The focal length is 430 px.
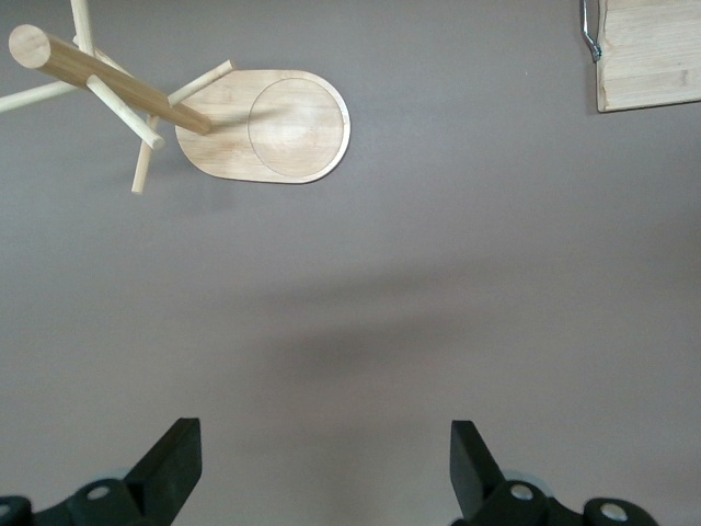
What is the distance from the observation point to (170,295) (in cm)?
57.3

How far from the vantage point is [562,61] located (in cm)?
51.8

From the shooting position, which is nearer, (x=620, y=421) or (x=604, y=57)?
(x=604, y=57)

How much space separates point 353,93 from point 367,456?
0.498 meters

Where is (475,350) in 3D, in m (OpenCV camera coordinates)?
(0.168, 0.114, 0.584)

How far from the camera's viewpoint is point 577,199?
54.8 centimetres

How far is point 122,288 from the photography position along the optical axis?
57.1 centimetres

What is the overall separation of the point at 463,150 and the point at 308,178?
200 millimetres

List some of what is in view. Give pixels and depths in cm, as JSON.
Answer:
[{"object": "rack", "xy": [263, 127], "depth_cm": 52.7}]

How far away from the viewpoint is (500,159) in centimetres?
54.0

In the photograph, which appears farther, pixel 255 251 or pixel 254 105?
pixel 255 251

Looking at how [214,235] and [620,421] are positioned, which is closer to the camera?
[214,235]

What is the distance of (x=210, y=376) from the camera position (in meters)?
0.593

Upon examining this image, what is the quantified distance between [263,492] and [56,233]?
46.4 cm

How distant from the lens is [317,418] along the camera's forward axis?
23.74 inches

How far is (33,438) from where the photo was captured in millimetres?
610

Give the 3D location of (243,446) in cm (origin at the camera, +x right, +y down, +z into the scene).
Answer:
(-15.9, 25.9, 61.2)

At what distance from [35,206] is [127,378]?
0.852 feet
